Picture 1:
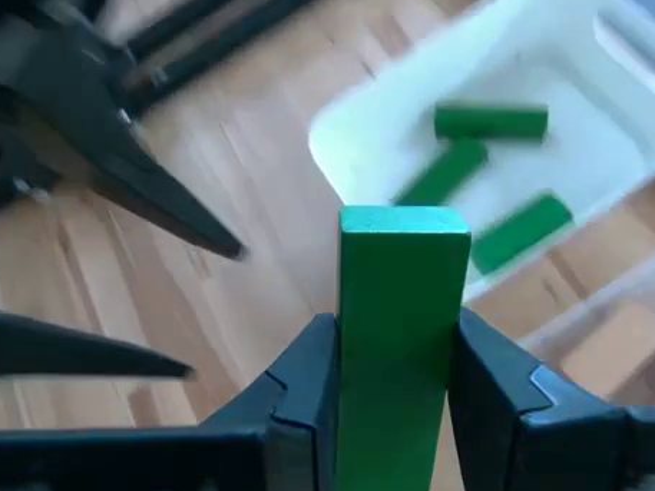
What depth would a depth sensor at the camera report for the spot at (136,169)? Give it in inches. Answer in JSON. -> {"value_in": 5.4}
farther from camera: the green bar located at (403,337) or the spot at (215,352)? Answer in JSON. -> {"value": "spot at (215,352)"}
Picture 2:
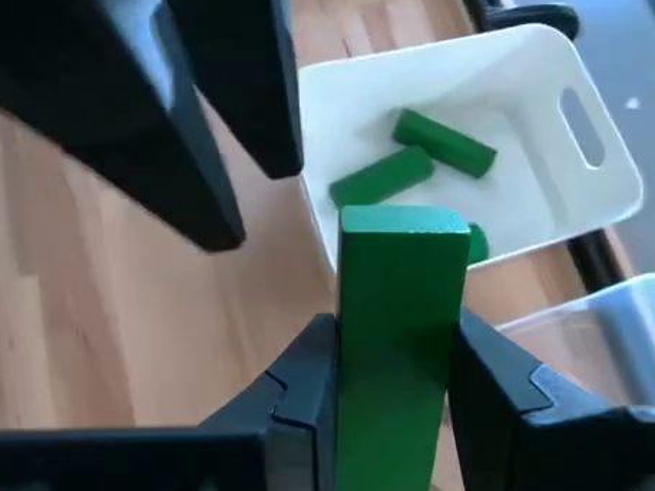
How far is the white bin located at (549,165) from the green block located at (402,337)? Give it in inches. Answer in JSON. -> {"value_in": 11.9}
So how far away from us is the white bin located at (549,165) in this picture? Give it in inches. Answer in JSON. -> {"value_in": 13.5}
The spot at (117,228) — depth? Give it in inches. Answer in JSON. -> {"value_in": 12.4}
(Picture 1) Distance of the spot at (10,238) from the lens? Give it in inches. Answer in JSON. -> {"value_in": 16.7}
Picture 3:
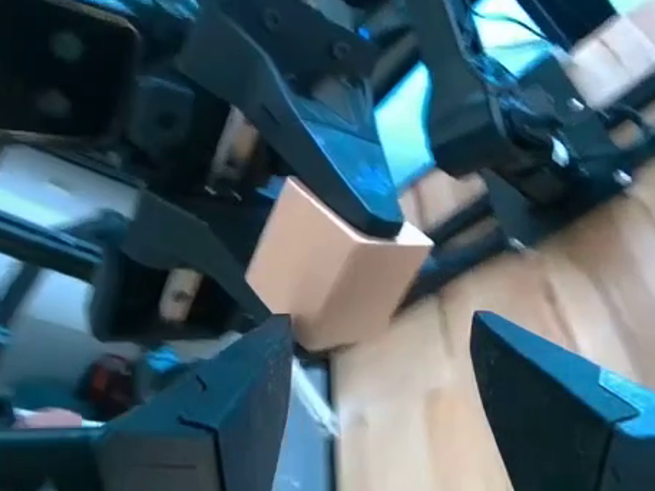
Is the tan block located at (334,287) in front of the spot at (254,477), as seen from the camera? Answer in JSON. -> {"value": false}
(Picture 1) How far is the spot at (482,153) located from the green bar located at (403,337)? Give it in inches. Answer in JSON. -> {"value_in": 10.2}
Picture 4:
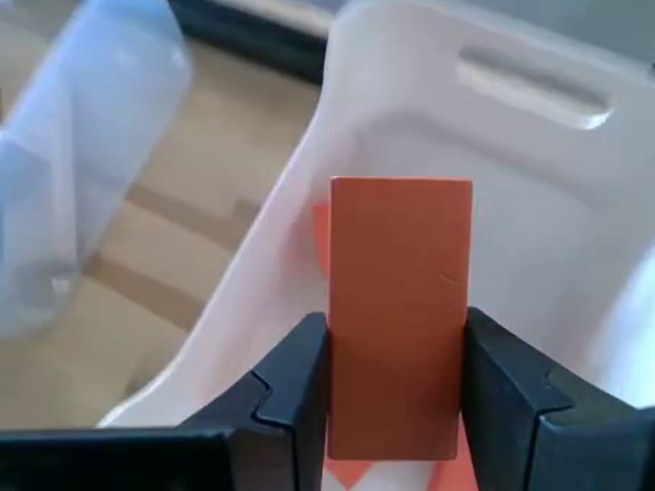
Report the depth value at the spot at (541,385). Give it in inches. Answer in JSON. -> {"value_in": 2.7}
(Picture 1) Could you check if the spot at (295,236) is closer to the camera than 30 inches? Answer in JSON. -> {"value": true}
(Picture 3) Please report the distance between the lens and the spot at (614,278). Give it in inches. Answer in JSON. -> {"value_in": 14.9}
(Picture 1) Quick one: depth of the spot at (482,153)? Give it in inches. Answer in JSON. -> {"value_in": 12.6}
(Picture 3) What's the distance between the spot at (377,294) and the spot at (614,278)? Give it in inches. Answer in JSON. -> {"value_in": 13.8}
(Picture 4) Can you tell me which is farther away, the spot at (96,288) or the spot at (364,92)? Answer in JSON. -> {"value": "spot at (96,288)"}
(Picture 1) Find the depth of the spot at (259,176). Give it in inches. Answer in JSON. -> {"value_in": 14.9}
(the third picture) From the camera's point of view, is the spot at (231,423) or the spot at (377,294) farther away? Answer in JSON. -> {"value": "spot at (377,294)"}
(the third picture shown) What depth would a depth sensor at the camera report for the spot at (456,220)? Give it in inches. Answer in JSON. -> {"value_in": 20.4}
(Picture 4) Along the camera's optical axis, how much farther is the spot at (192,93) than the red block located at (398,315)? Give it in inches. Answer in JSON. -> {"value_in": 6.6}
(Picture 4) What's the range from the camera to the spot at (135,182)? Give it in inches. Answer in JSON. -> {"value_in": 9.8}
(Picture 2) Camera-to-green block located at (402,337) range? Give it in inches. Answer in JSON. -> {"value_in": 3.7}
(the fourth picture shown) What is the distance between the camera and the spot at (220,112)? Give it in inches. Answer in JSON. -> {"value_in": 9.9}
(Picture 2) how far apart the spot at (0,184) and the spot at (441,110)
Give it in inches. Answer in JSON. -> {"value_in": 12.5}
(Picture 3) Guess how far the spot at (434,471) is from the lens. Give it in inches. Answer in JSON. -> {"value_in": 17.3}
